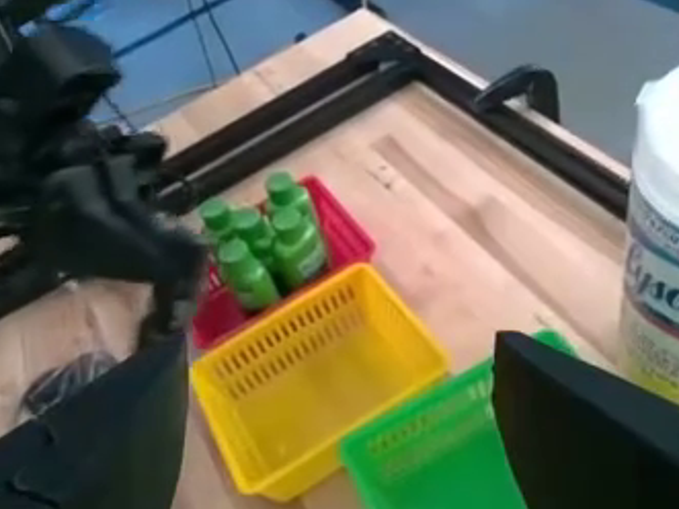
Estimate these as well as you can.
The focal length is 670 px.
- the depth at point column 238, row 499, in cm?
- Point column 238, row 499 sits about 45.6 cm away.
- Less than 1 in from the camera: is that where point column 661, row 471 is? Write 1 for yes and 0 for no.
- 0
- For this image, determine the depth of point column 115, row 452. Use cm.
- Its depth is about 7.0 cm.
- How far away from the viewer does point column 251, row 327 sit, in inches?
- Maybe 18.8 in.
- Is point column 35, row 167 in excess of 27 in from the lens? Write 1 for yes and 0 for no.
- 0
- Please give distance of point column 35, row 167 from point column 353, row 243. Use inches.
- My estimate is 10.4 in.
